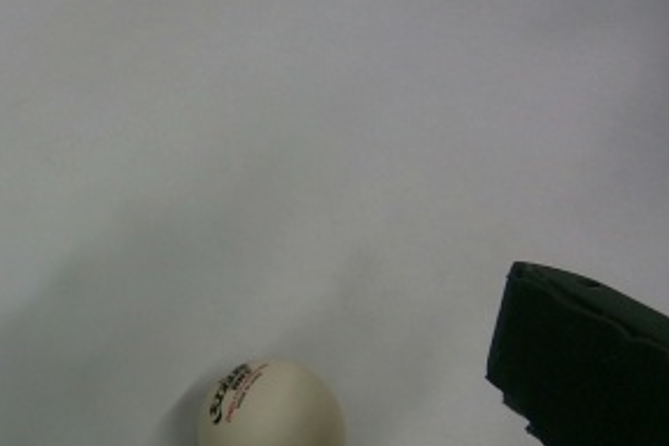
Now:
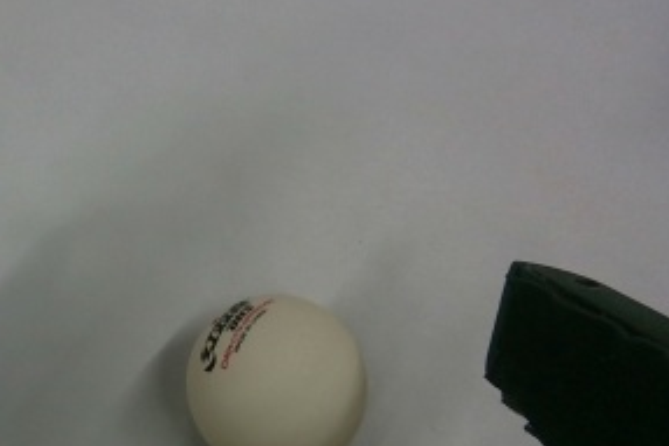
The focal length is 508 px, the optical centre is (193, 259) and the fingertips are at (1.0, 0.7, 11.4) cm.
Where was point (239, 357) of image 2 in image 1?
[240, 412]
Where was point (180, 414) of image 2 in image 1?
out of view
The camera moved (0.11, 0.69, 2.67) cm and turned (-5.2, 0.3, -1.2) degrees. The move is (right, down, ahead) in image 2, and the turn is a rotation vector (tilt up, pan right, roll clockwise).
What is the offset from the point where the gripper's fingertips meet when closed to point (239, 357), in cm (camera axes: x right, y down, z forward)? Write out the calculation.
In image 1: (240, 412)
Lens distortion: small
Corrected for the turn = (240, 412) rotated by (5.2, -0.3, 1.2) degrees = (234, 364)
Shift in y = 364 - 357 = 7 px, too small to triangulate
Estimated depth: about 10.1 cm
Right of the camera = (x - centre x) * depth / focal length = (239 - 193) * 10.1 / 508 = 0.9 cm
Down from the camera = (y - centre y) * depth / focal length = (357 - 259) * 10.1 / 508 = 1.9 cm
Offset = (right, down, depth) - fingertips = (0.9, 1.9, 10.1) - (1.0, 0.7, 11.4) = (-0.1, 1.2, -1.3) cm
Between the fingers? yes
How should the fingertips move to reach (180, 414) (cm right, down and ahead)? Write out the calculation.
In image 1: out of view, so can't triangulate
Estimated depth: about 13.2 cm
Right of the camera = (x - centre x) * depth / focal length = (180 - 193) * 13.2 / 508 = -0.3 cm
Down from the camera = (y - centre y) * depth / focal length = (414 - 259) * 13.2 / 508 = 4.0 cm
Offset = (right, down, depth) - fingertips = (-0.3, 4.0, 13.2) - (1.0, 0.7, 11.4) = (-1.3, 3.3, 1.8) cm
Between the fingers? no
